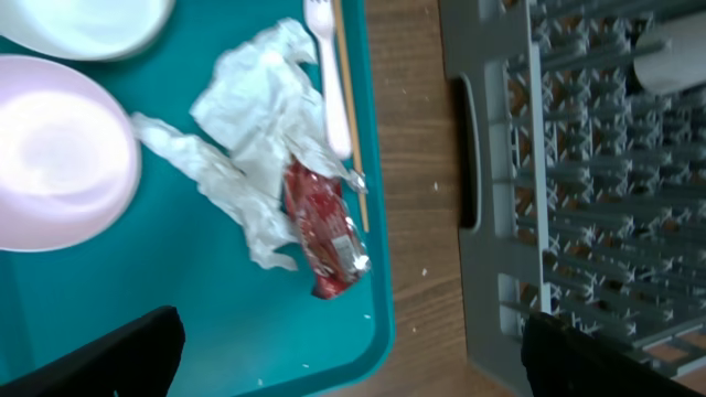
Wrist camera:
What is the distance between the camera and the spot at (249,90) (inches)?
Close to 11.0 inches.
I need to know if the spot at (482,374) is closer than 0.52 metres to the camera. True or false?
True.
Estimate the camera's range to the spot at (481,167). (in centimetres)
Roughly 33.3 centimetres.
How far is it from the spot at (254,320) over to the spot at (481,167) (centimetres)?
~24.9 centimetres
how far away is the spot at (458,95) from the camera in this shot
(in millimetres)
The depth is 366 millimetres.
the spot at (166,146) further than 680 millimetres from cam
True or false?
False.
